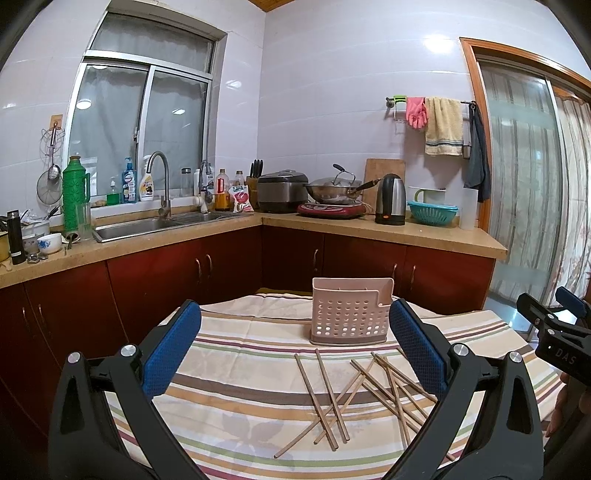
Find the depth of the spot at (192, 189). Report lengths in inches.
55.9 inches, roughly.
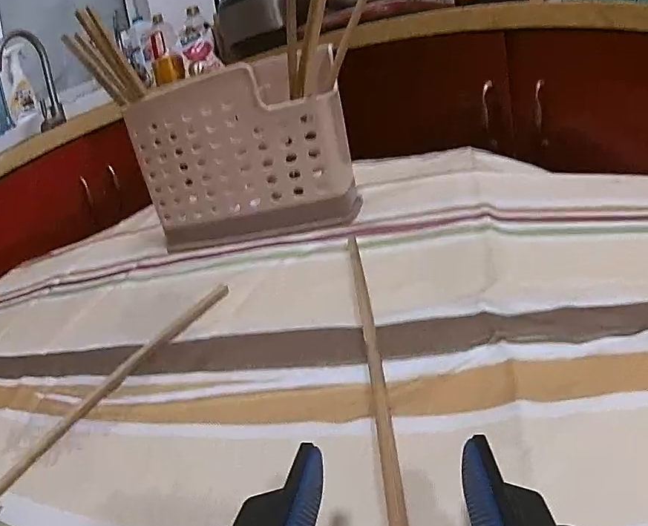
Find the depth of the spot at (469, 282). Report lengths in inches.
9.6 inches, roughly.
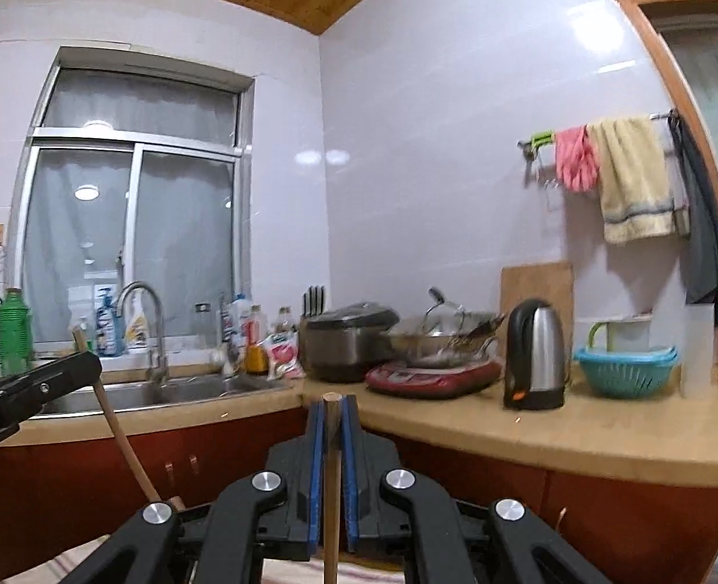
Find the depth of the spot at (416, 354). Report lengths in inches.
36.8 inches, roughly.
